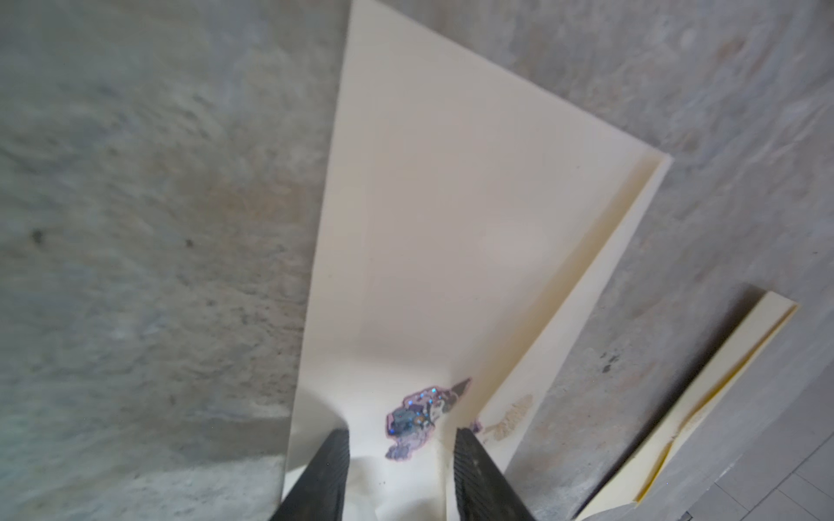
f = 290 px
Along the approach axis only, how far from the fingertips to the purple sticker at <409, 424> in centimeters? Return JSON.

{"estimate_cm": 1.2}

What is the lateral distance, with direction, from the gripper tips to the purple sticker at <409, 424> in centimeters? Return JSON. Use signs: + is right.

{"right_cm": 0.4}

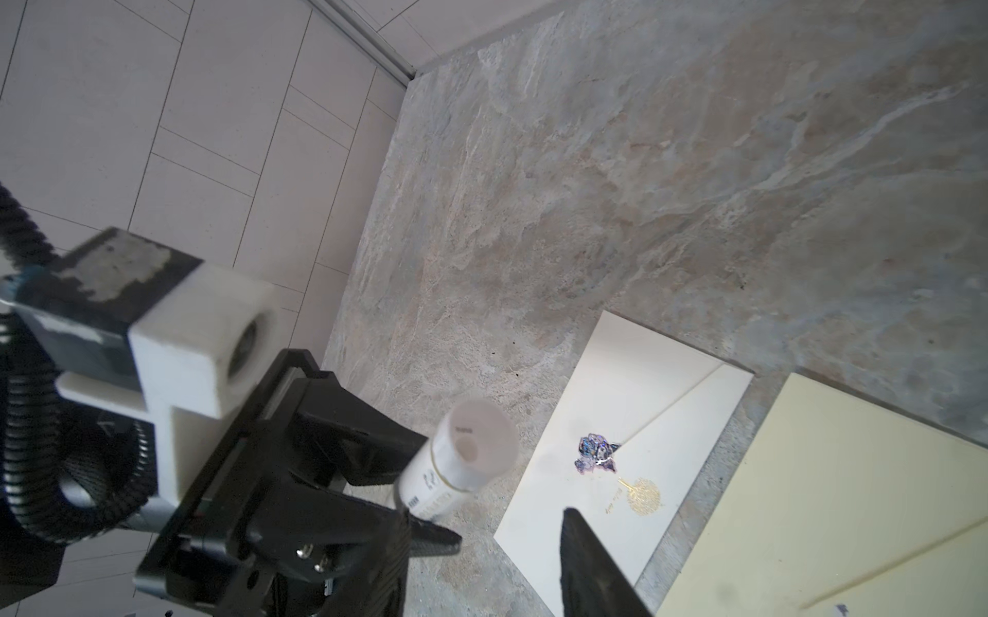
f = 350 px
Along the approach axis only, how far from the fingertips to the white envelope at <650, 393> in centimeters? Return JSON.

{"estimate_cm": 14.7}

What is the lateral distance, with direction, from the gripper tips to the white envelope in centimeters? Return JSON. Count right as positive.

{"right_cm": 13.2}

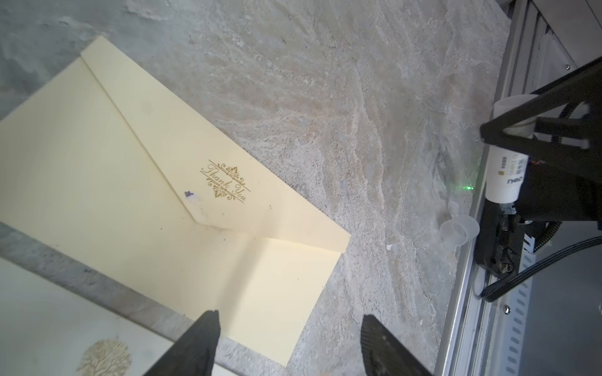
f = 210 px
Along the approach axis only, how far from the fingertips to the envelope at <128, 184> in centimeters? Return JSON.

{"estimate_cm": 6.2}

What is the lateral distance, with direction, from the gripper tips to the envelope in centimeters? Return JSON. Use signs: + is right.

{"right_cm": -10.0}

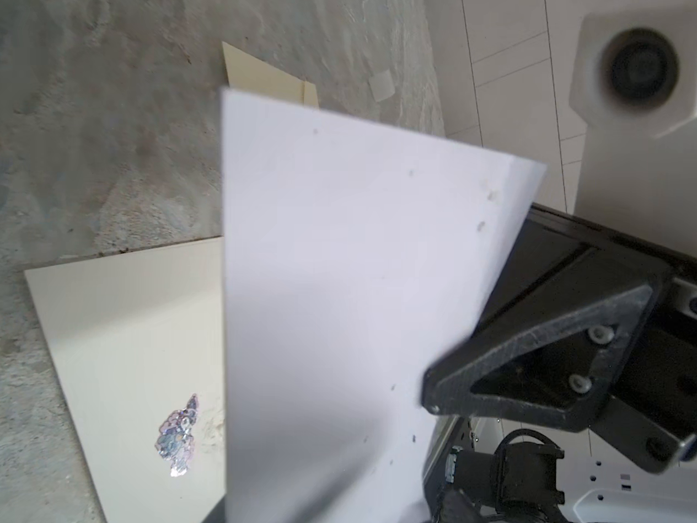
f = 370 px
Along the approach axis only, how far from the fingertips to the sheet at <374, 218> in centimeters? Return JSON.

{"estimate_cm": 0.6}

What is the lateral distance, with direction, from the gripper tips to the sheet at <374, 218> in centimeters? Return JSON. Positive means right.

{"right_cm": 0.6}

